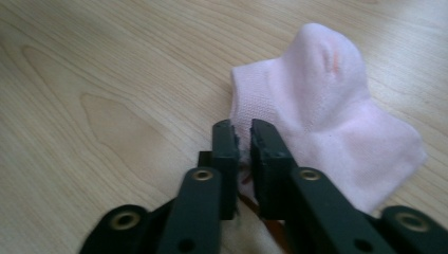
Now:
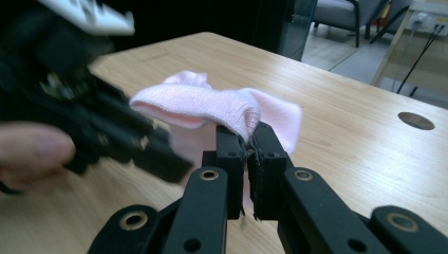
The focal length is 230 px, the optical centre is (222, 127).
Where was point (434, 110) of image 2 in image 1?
out of view
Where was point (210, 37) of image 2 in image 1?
out of view
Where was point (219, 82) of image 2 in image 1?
out of view
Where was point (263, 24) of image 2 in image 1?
out of view
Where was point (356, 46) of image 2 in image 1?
out of view
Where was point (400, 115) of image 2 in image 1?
out of view
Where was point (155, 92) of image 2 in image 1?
out of view
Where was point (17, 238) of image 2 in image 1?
out of view
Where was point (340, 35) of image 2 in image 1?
out of view
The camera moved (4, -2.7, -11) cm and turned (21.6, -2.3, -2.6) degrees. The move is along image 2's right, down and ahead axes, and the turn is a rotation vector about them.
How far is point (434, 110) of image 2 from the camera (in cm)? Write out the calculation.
In image 1: out of view, so can't triangulate
Estimated depth ≈ 38.8 cm
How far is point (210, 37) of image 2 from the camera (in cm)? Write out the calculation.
In image 1: out of view, so can't triangulate
Estimated depth ≈ 64.1 cm
